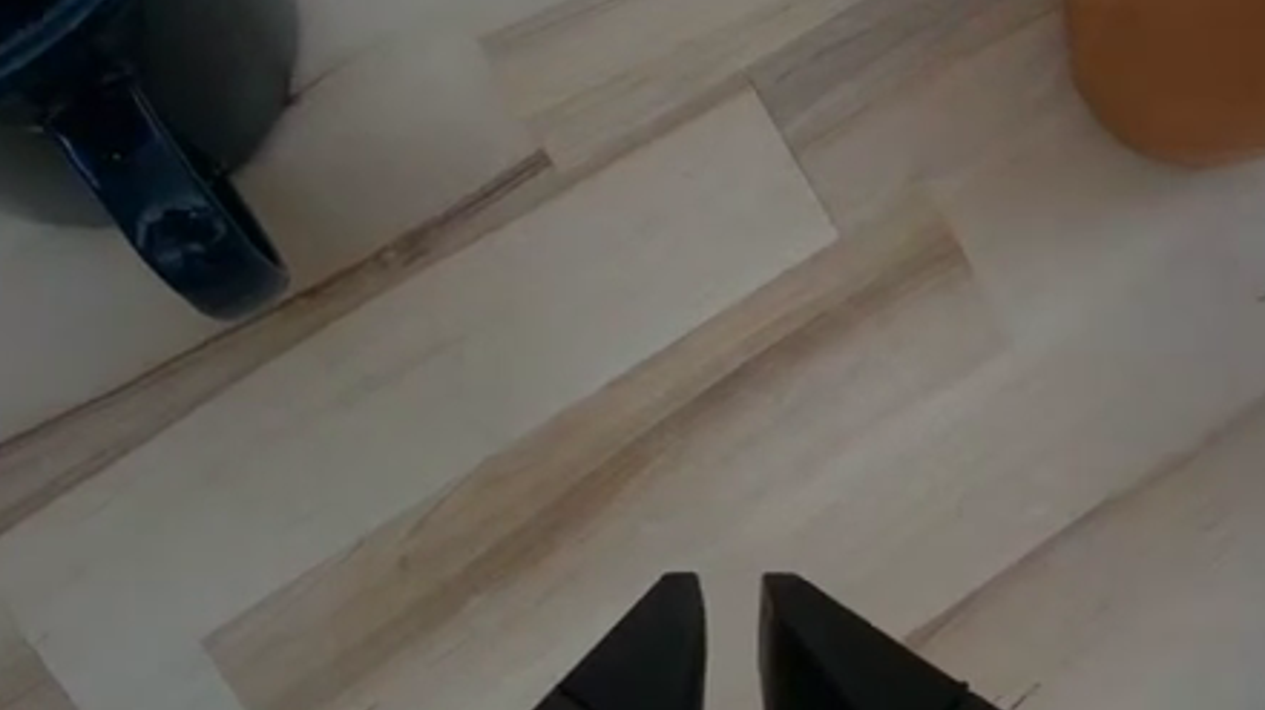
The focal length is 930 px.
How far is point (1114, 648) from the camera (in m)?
0.24
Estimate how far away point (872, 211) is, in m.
0.23
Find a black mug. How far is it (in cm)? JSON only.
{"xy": [44, 67], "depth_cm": 12.1}
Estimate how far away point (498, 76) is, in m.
0.21
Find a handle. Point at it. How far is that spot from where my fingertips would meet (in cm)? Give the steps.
Where the fingertips would meet: pixel (733, 625), depth ≈ 11.0 cm
Handle: pixel (171, 199), depth ≈ 14.6 cm
Ahead = object depth - fingertip depth = 14.6 - 11.0 = 3.6 cm
Right of the fingertips ≈ -8.5 cm
Down from the fingertips ≈ -6.1 cm
Distance = sqrt(ahead^2 + right^2 + down^2) = sqrt(3.6^2 + (-8.5)^2 + (-6.1)^2) = 11.1 cm
